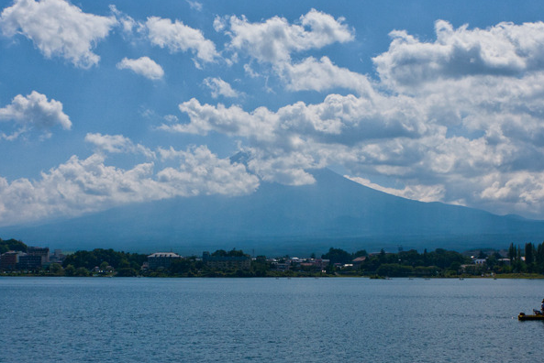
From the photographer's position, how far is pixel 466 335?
6810 centimetres

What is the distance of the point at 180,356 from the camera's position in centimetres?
5278

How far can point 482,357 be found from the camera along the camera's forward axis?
52.1 meters

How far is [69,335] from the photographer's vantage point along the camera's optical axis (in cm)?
6775

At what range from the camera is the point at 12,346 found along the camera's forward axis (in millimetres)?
59032

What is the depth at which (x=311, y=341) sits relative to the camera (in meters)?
62.3

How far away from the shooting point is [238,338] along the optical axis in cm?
6422

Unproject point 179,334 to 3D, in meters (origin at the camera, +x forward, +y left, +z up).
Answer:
(68.45, 10.42, -17.31)

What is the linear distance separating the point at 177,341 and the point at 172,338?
7.67 ft

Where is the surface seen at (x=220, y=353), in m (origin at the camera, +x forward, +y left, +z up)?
(54.17, 4.57, -15.43)

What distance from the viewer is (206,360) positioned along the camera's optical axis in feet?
165

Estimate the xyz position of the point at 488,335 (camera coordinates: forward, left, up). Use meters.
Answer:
(67.69, -24.31, -17.45)

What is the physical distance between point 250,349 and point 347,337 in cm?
1372

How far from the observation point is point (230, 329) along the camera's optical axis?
72869mm
